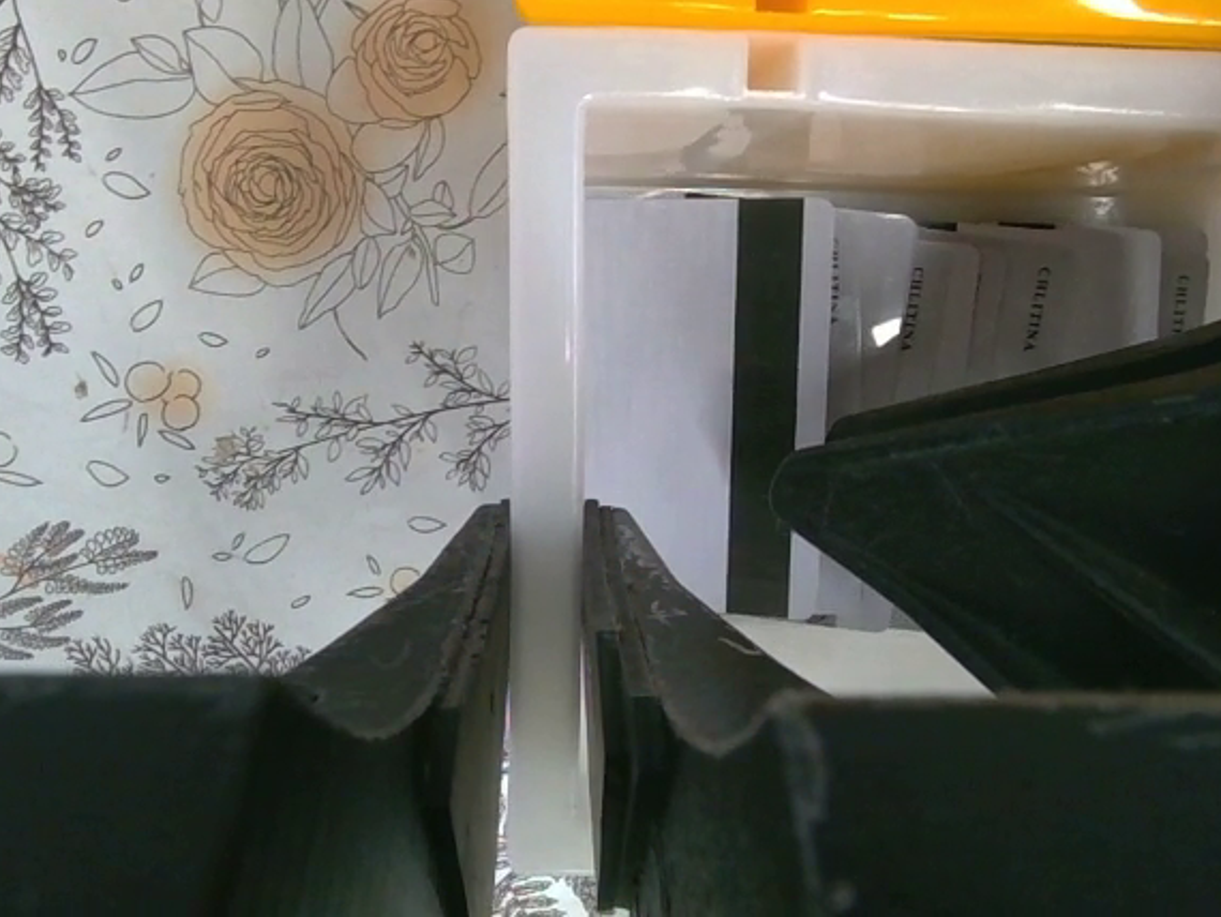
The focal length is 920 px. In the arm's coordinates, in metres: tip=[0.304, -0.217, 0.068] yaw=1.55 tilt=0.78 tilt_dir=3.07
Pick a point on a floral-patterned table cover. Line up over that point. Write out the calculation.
Floral-patterned table cover: pixel (80, 129)
Spot straight below the gripper: (554, 528)
Offset right in the image ≈ -0.099 m
Offset up in the image ≈ 0.074 m
Image right, in the arm's axes = (cos(yaw), sin(yaw)) = (cos(1.55), sin(1.55)) = (0.021, 1.000)
Image up, in the arm's axes = (-sin(yaw), cos(yaw)) = (-1.000, 0.021)
Move = offset right · image right + offset up · image up = -0.099 · (0.021, 1.000) + 0.074 · (-1.000, 0.021) = (-0.076, -0.097) m
Target = tip + move = (0.304, -0.217) + (-0.076, -0.097) = (0.228, -0.314) m
Distance to move = √((-0.076)² + (-0.097)²) = 0.123 m
Lined up before the move (within 0.02 m)? 0.123 ≥ 0.02, so no
